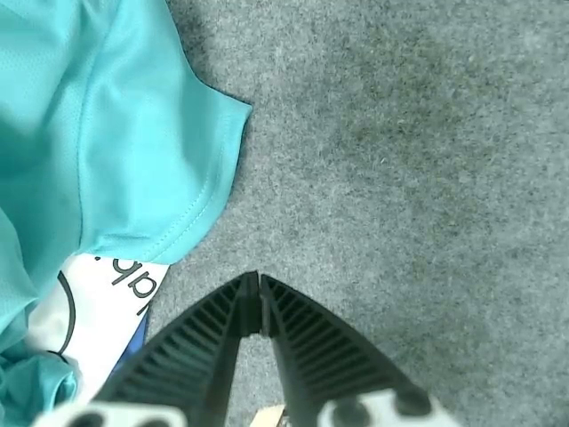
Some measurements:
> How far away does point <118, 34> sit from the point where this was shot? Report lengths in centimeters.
17.8 cm.
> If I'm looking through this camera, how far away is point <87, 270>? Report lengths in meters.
0.207 m.
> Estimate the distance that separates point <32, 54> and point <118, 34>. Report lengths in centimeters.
3.7 cm.
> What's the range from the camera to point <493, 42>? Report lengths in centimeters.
22.0 cm.
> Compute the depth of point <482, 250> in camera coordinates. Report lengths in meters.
0.235 m.
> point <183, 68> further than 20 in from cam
No.
